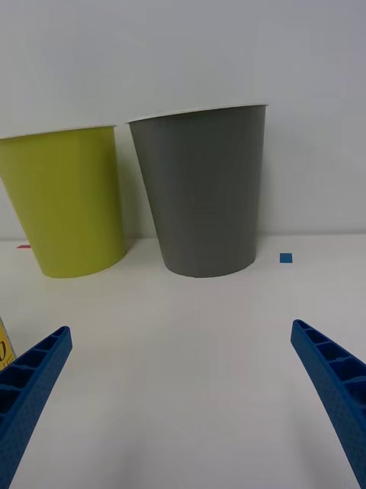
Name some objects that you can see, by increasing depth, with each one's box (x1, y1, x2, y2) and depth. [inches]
1. dark gray cup: [129, 105, 266, 277]; 15.0 in
2. yellow-green cup: [0, 126, 126, 278]; 17.2 in

